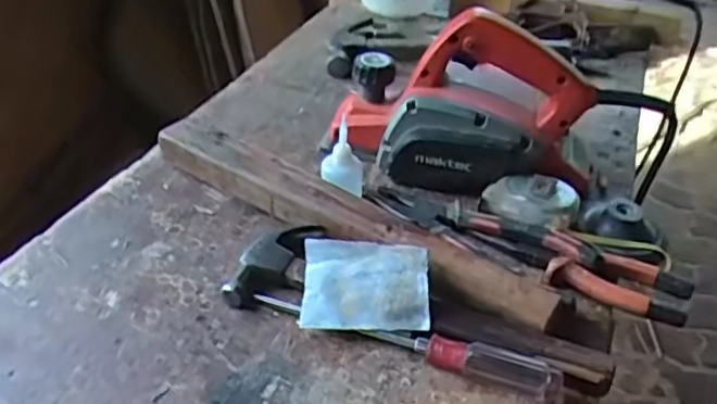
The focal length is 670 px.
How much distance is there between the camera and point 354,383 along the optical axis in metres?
0.469

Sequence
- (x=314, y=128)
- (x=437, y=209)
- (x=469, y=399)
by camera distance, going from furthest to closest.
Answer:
(x=314, y=128) > (x=437, y=209) > (x=469, y=399)

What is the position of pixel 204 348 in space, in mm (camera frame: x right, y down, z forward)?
(-112, 106, 489)

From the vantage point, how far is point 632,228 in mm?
582

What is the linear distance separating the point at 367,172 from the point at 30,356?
1.129ft

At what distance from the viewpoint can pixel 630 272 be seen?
550mm

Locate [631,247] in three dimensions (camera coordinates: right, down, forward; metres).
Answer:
(0.233, 0.038, 0.572)

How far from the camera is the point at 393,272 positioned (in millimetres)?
504

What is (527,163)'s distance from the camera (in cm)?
62.2

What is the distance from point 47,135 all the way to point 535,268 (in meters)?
1.709

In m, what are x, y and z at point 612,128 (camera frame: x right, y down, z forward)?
(0.288, -0.083, 0.763)

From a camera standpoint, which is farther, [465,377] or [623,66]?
[623,66]

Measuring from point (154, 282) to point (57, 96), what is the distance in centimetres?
152.1

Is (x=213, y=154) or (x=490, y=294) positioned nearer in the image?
(x=490, y=294)

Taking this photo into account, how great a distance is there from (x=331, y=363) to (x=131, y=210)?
0.258 meters

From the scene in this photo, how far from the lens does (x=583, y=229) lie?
1.922 feet

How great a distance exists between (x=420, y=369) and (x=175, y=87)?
60.54 inches

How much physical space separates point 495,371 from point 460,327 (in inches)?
1.59

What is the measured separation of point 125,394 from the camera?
456mm

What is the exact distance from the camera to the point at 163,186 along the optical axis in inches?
25.48

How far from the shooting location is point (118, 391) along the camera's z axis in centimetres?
45.8

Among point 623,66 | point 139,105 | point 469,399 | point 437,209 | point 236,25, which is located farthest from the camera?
point 139,105
